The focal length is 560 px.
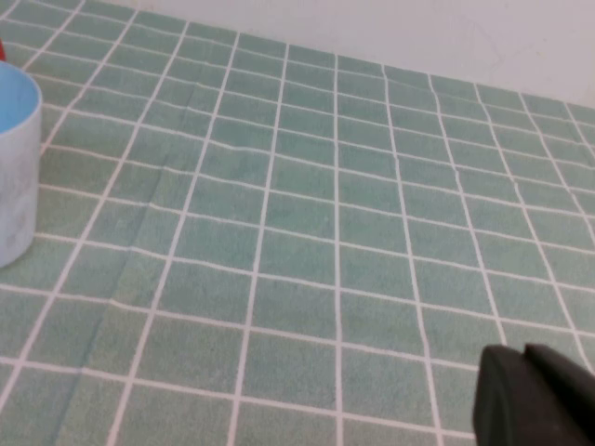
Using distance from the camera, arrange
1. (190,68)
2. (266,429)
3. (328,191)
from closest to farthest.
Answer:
(266,429)
(328,191)
(190,68)

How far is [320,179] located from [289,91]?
0.399ft

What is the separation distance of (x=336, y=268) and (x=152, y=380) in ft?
0.42

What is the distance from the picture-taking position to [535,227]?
1.357ft

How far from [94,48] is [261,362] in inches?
12.82

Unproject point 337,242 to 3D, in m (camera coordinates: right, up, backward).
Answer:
(0.030, -0.009, -0.357)

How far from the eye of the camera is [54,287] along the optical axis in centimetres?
28.5

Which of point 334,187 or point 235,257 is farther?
point 334,187

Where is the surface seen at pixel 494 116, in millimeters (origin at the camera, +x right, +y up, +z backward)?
(191, 106, -529)

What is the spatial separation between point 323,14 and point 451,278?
305 millimetres

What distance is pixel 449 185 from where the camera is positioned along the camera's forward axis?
431 mm

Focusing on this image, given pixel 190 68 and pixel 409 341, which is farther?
pixel 190 68

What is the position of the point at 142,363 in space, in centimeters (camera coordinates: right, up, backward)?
(-6.9, -6.3, -26.3)

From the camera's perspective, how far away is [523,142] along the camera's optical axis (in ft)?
1.66

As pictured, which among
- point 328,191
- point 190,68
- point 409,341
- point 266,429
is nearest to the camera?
point 266,429

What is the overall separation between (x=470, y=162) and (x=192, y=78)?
0.24 meters

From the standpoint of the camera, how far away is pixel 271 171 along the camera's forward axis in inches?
15.68

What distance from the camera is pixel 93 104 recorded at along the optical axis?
0.41 m

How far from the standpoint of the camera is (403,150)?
0.46 m

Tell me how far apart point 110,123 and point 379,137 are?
211mm

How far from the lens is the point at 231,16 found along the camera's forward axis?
54.2cm

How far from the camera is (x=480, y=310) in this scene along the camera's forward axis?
33.9 centimetres

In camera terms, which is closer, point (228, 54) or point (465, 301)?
point (465, 301)
